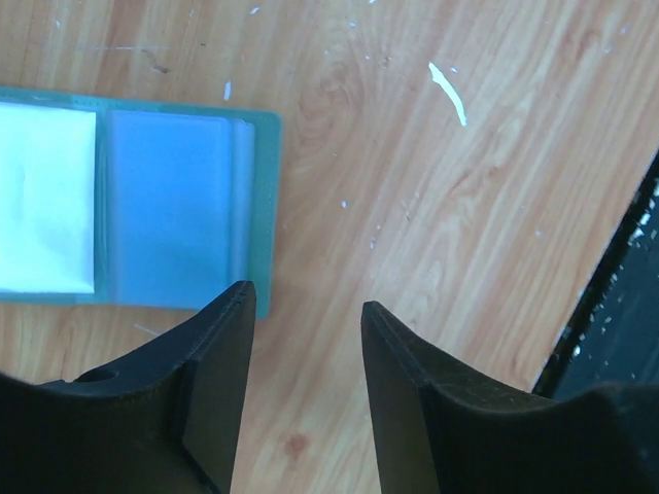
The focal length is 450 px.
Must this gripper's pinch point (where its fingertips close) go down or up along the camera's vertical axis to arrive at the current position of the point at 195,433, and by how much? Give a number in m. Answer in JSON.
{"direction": "down", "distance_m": 0.019}

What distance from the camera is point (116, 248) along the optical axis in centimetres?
20.8

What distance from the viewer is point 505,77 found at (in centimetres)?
21.7

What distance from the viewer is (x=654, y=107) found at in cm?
22.6

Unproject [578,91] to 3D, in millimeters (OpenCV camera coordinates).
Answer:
(120, -75, 221)

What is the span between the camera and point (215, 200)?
0.205 metres

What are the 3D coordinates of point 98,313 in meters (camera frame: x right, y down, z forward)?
(-0.124, 0.035, 0.229)

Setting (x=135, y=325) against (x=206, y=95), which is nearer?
(x=206, y=95)

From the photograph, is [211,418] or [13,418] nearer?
[13,418]

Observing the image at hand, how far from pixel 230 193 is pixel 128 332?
98mm

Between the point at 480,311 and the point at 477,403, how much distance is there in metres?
0.187

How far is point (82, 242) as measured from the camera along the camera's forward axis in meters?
0.210

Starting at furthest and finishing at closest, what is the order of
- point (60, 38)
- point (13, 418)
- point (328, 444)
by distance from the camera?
1. point (328, 444)
2. point (60, 38)
3. point (13, 418)

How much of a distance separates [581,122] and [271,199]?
0.157m

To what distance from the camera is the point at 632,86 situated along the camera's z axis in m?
0.223

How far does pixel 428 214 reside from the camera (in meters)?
0.230

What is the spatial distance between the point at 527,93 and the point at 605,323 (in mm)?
133

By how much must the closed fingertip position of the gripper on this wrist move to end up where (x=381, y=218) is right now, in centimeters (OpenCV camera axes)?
(3.6, -3.4, 8.0)

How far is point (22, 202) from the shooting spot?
199 mm

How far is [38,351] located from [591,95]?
1.032ft

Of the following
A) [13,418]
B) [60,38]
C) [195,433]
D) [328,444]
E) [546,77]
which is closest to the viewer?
[13,418]

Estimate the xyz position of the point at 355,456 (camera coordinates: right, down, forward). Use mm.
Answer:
(15, 123, 259)

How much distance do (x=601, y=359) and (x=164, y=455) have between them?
0.258 m

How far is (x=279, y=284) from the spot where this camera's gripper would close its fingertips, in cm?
8.5

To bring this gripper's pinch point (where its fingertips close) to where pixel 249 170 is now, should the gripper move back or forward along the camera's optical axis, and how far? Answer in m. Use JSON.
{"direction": "forward", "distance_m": 0.058}

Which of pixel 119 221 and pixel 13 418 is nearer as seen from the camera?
pixel 13 418

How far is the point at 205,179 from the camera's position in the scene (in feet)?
0.664
